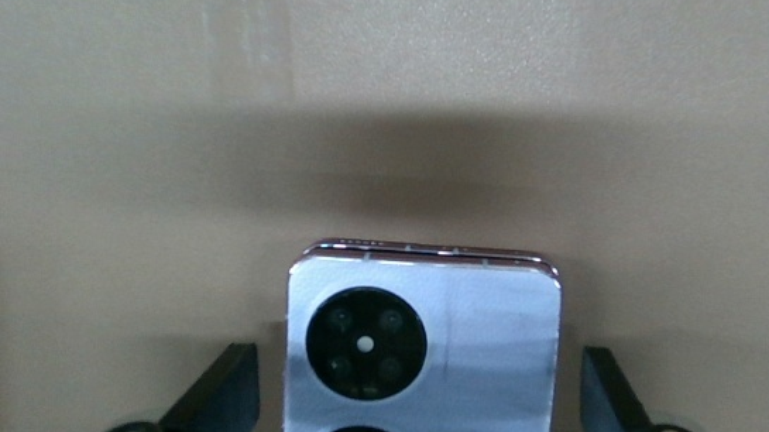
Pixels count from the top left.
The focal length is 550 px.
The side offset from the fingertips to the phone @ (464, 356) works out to 1.3 centimetres to the right.
